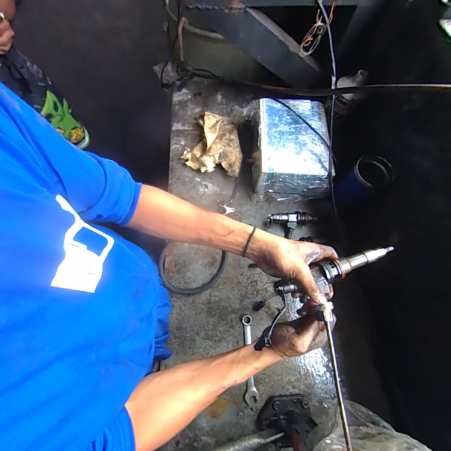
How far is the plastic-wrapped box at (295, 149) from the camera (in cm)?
63.7
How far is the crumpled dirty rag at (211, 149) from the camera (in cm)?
68.4
